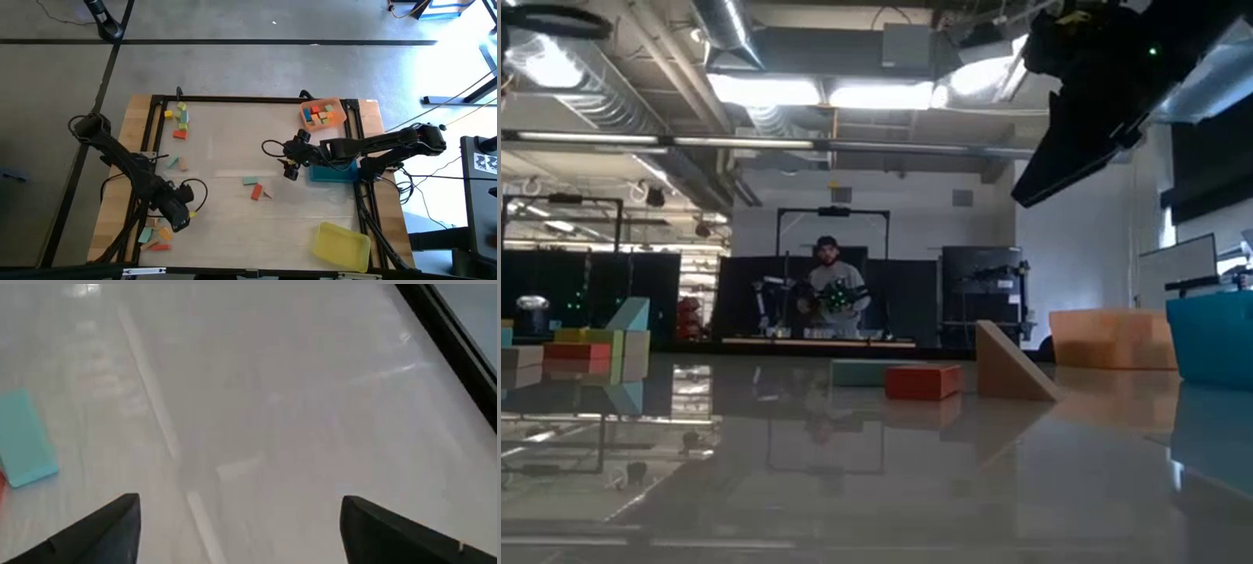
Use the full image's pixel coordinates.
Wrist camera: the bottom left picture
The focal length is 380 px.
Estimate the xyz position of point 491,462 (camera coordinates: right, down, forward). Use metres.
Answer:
(0.213, 0.035, 0.352)

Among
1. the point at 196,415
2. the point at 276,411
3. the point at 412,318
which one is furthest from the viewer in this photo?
the point at 412,318

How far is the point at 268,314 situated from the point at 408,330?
14.8 centimetres

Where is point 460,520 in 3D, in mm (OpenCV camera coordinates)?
(168, 78, 314)

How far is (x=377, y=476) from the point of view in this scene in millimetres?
310

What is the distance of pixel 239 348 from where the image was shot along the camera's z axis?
32.9 centimetres

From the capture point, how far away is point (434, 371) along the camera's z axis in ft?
1.26

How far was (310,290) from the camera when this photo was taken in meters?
0.39

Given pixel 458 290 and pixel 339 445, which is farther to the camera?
pixel 458 290

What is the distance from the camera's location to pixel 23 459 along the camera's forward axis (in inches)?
8.59

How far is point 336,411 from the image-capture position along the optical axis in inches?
12.92

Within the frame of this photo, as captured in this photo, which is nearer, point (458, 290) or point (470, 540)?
point (470, 540)

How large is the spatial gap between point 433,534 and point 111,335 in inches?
10.95

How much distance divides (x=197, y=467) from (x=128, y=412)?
6.6cm

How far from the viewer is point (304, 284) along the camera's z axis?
0.39m

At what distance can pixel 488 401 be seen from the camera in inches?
14.94

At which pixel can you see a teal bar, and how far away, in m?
(21, 436), 0.224 m

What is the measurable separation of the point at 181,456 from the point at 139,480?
3.6 cm
